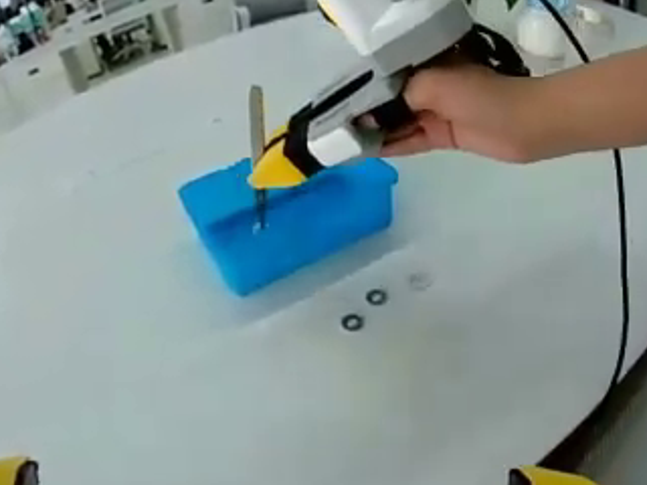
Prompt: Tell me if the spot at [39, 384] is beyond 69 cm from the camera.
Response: No

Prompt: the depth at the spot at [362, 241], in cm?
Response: 38.0 cm

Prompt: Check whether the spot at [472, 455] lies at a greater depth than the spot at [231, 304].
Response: No

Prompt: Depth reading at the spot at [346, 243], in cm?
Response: 37.4 cm

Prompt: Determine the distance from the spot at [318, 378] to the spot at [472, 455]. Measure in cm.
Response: 11.7 cm

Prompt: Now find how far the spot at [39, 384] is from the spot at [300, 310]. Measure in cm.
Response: 24.1 cm

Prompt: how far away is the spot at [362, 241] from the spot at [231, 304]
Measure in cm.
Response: 12.7 cm

